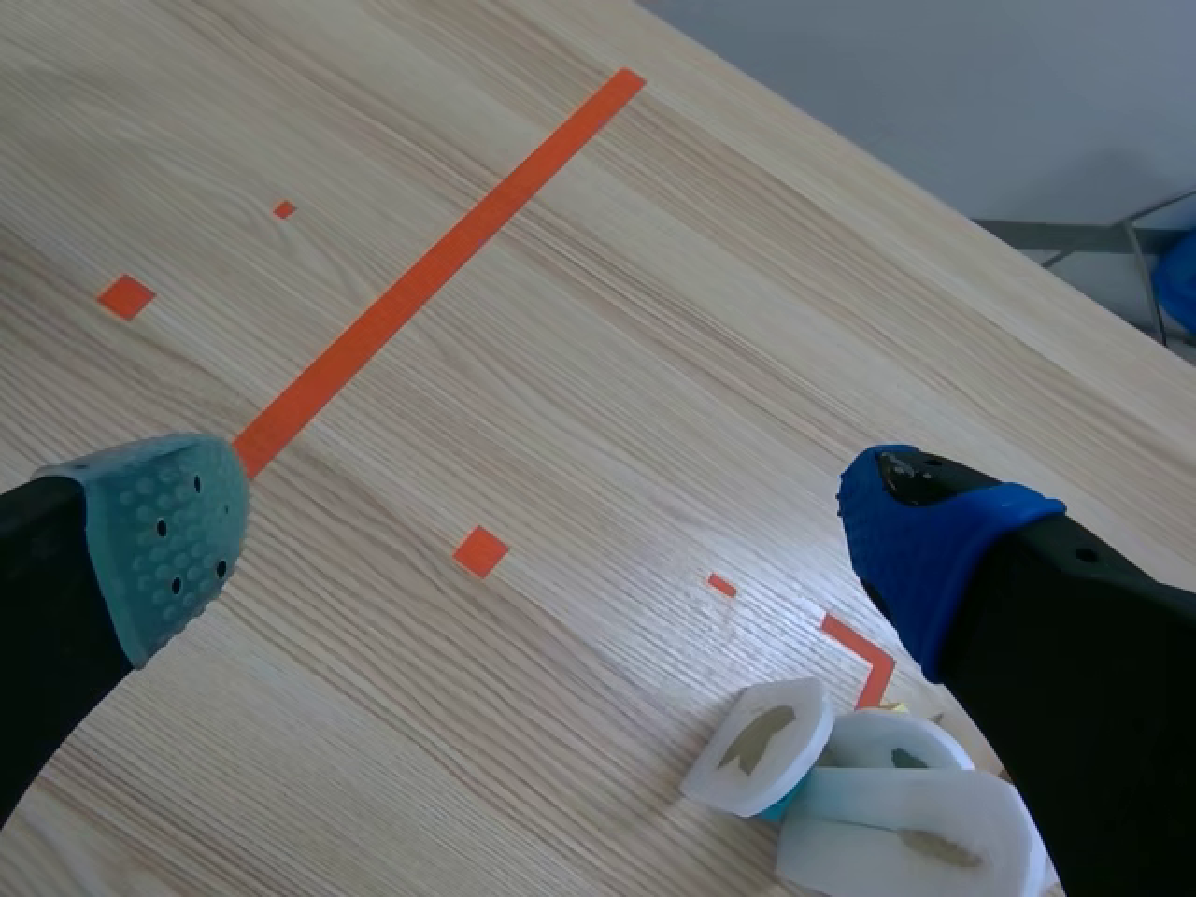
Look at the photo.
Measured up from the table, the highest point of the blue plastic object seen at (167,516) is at 25.8 cm.
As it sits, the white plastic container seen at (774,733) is 8.7 cm tall.
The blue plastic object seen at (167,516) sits 9.3 cm from the camera.
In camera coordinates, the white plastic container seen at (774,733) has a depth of 29.0 cm.
